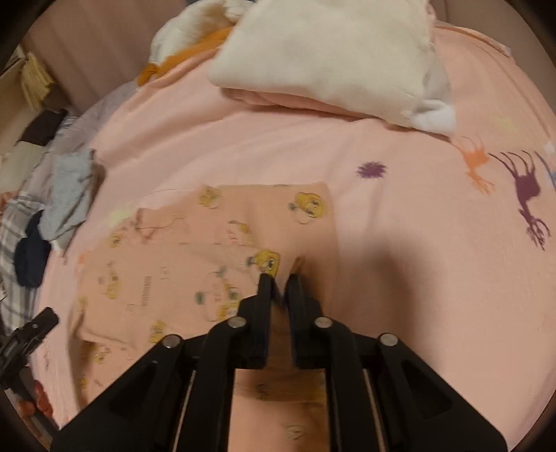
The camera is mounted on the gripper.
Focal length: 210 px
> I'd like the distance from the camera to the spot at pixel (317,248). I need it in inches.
Around 6 inches.
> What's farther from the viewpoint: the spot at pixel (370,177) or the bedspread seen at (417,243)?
The spot at pixel (370,177).
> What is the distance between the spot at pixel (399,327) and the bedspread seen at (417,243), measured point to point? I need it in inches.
Around 2 inches.
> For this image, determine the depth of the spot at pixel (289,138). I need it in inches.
Around 9 inches.
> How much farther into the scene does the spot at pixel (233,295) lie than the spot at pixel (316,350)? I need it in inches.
Around 3 inches.
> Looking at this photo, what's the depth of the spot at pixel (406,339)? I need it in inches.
Around 4 inches.
